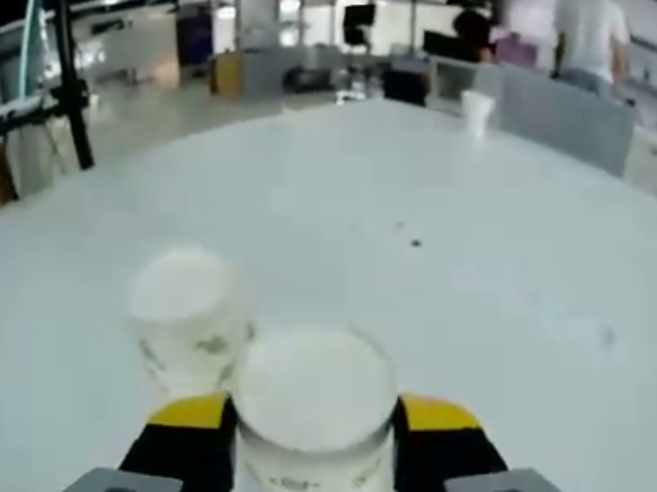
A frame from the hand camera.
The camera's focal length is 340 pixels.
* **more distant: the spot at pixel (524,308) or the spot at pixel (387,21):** spot at pixel (387,21)
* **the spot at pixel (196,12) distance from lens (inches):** 168.7
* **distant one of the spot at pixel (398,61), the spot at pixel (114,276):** spot at pixel (398,61)
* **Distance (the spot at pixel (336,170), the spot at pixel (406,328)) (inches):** 11.3
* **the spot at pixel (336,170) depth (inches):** 18.3
